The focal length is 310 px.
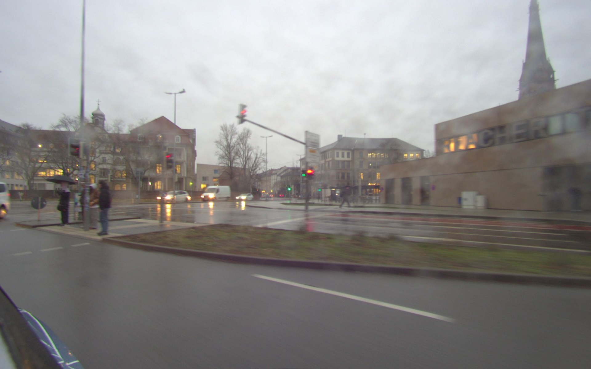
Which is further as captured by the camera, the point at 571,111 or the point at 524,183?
the point at 524,183

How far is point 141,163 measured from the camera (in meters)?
73.5

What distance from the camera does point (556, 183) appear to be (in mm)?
20164

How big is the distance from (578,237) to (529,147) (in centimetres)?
635

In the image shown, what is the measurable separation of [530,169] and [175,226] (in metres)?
22.4

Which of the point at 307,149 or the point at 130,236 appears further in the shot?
the point at 307,149

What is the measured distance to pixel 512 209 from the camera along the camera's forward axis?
71.2 ft

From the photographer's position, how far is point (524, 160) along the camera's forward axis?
68.5ft

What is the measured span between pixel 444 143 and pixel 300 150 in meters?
13.7

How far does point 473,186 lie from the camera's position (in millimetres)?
24699

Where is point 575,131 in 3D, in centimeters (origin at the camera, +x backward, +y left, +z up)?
(-1820, -1685, 303)

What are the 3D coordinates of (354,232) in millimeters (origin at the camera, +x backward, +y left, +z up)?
(-10846, -2229, -1695)

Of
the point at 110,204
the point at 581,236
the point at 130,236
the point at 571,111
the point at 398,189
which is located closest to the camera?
the point at 130,236

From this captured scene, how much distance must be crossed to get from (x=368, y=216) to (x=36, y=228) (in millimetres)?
15144

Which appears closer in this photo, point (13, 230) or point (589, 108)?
point (13, 230)

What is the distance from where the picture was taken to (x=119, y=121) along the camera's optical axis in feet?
238

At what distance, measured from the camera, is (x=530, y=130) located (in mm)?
20650

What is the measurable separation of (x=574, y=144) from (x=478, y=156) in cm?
643

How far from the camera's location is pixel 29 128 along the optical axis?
64.6m

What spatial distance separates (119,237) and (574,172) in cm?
2667

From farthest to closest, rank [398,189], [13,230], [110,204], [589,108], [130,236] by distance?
[398,189]
[589,108]
[13,230]
[110,204]
[130,236]

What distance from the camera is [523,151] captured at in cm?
2090

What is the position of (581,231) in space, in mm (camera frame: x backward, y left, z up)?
(-19760, -18700, -2994)
